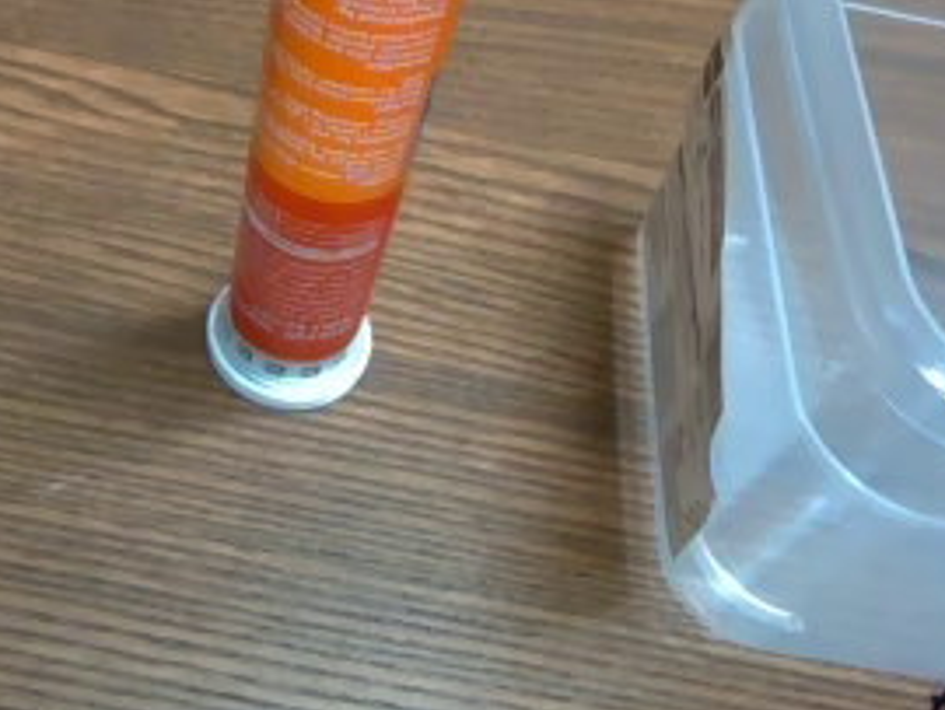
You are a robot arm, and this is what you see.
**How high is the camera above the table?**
Approximately 20.2 centimetres

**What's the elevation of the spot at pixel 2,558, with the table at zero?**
Approximately 0.0 centimetres

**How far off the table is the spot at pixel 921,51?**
Approximately 6.5 centimetres

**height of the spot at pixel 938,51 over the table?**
Approximately 6.6 centimetres

